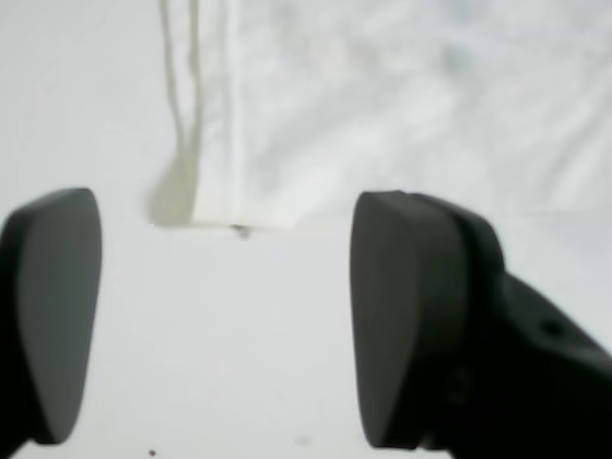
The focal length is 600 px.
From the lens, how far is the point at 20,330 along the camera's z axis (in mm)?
76

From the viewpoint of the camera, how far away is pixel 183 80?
0.253m

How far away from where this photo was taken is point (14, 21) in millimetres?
262

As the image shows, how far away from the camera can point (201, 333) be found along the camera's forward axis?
22.2 cm

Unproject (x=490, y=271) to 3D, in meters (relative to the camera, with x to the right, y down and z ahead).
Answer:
(0.024, 0.006, 0.083)

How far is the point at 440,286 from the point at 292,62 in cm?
19.1

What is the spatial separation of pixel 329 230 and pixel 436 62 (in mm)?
84

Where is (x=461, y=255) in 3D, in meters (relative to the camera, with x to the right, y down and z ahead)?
(0.021, 0.004, 0.084)

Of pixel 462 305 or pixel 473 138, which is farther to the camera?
pixel 473 138

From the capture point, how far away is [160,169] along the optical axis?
24.1 cm

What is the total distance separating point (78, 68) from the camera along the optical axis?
0.255 meters

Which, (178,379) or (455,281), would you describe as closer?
(455,281)

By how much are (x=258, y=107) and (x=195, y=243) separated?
0.205ft

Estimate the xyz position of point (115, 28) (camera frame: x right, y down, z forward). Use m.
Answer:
(-0.085, -0.088, 0.260)

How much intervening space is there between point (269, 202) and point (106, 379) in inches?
3.67

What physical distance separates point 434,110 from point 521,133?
0.035 metres

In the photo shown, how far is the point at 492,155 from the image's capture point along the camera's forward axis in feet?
0.812

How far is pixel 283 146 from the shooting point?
243 millimetres

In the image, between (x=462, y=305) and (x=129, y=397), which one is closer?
(x=462, y=305)

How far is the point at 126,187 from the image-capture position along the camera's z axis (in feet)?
0.783
